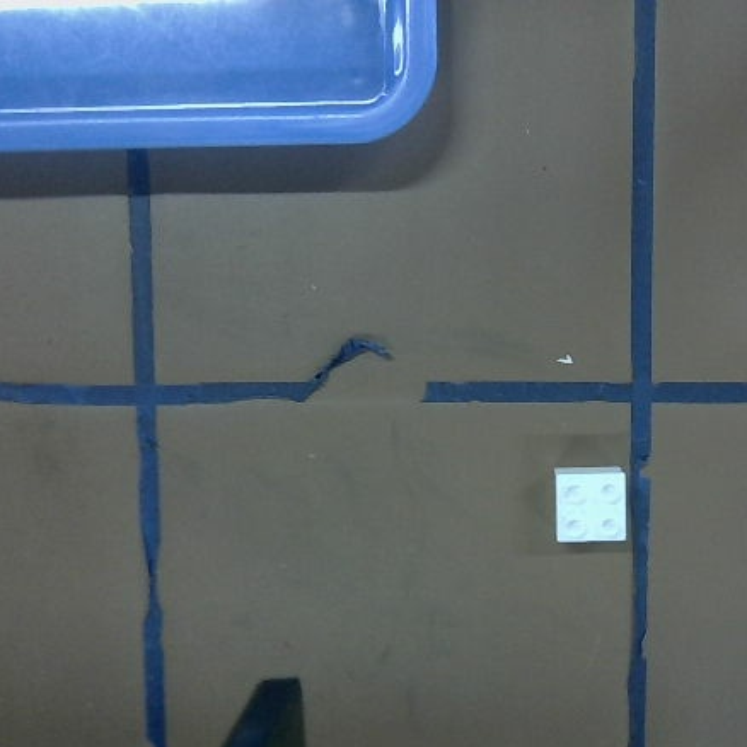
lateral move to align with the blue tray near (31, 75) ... Left 8.8 inches.
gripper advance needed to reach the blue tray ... 9.1 inches.
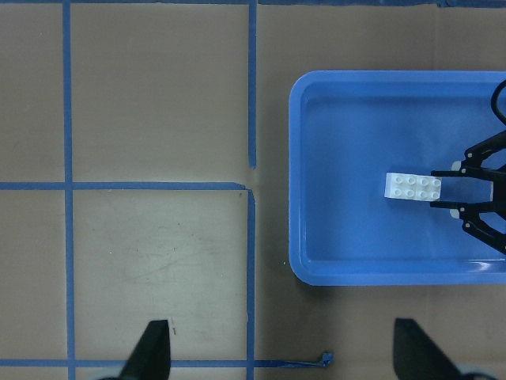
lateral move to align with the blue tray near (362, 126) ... Right 4.9 inches.
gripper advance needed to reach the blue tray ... 13.2 inches.
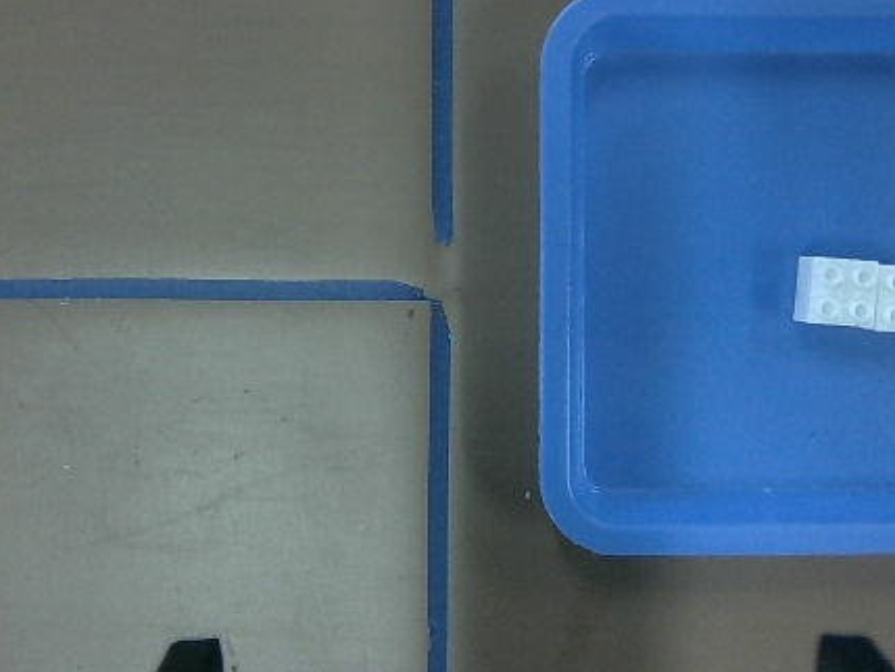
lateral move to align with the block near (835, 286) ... Right 6.6 inches.
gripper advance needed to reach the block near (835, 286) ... 12.1 inches.
